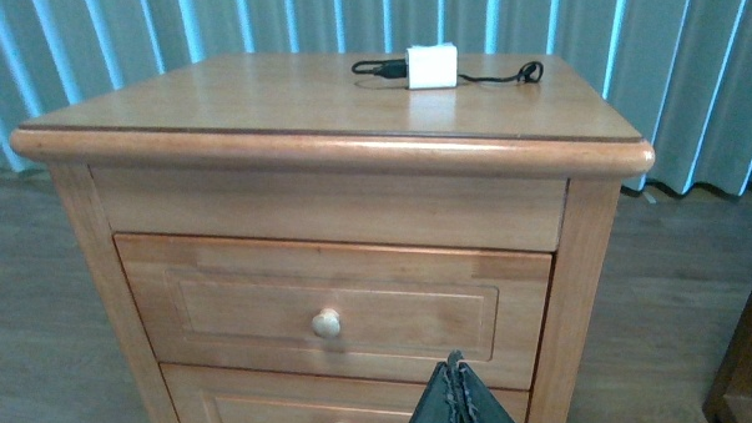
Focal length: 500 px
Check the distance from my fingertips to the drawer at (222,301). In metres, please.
Approx. 0.389 m.
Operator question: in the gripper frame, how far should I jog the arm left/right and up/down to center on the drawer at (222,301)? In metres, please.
Left 0.170 m, down 0.186 m.
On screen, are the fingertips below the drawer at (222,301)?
Yes.
